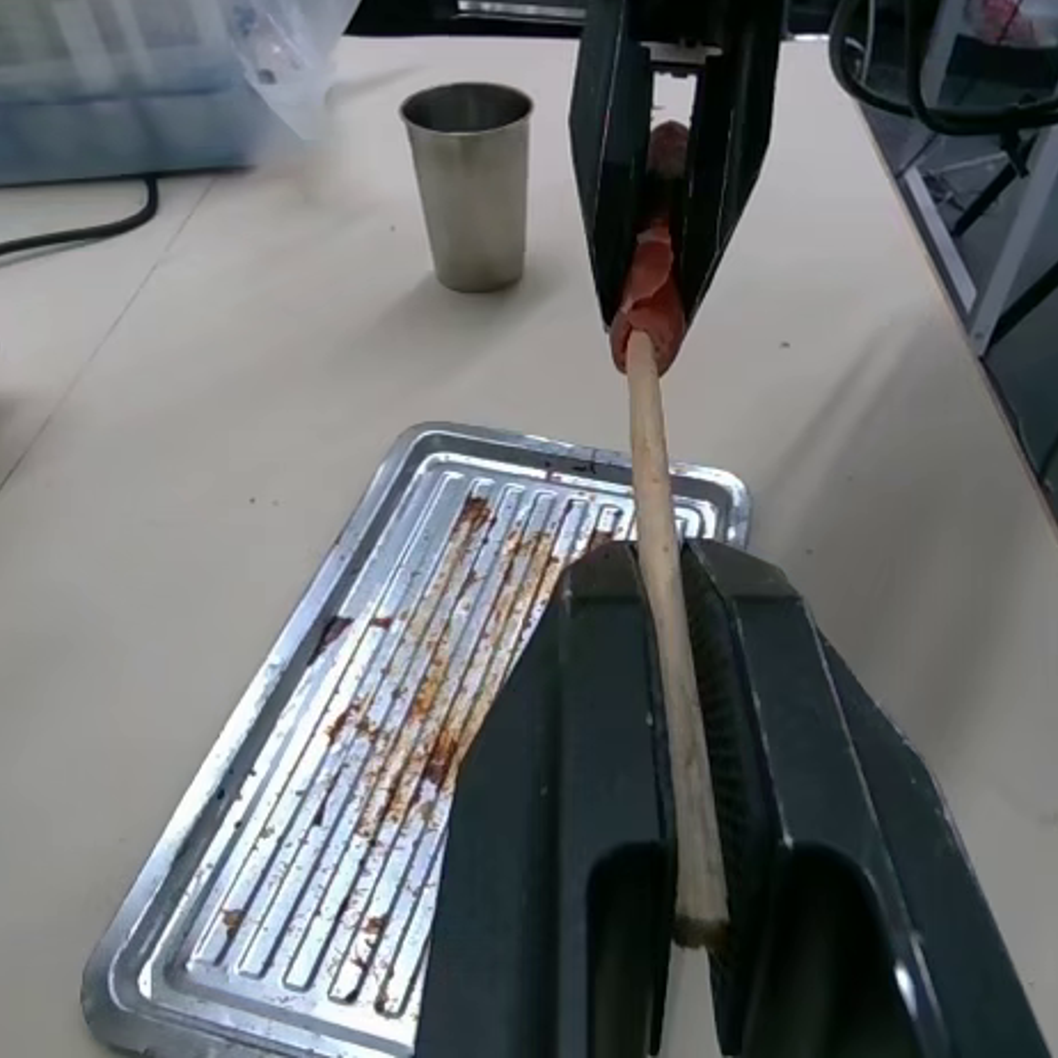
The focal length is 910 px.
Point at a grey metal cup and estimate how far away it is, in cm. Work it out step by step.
Location: (466, 129)
Endpoints: (467, 83), (467, 291)
Apparent size = 291 − 83 = 208 px
True size ≈ 9.8 cm
Distance = focal length × true size / apparent size = 910 × 9.8 / 208 = 42.9 cm
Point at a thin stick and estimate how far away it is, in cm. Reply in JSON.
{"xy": [699, 850], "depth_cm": 6.6}
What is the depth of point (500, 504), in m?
0.336
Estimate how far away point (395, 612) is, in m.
0.302
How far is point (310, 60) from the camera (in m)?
0.504
